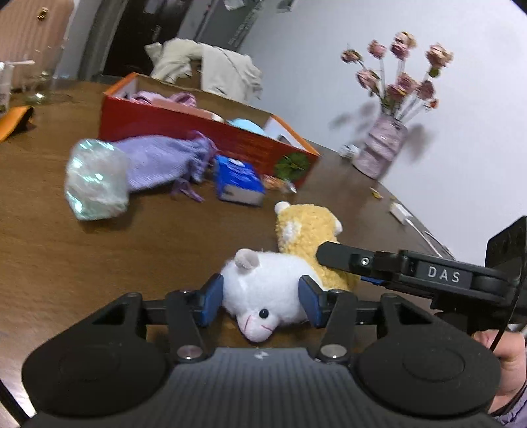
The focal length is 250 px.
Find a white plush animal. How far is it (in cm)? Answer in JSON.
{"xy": [260, 282], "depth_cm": 14.7}
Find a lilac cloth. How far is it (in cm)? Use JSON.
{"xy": [160, 159], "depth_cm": 23.7}
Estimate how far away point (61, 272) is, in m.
0.127
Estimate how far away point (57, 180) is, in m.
0.184
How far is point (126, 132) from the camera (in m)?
0.258
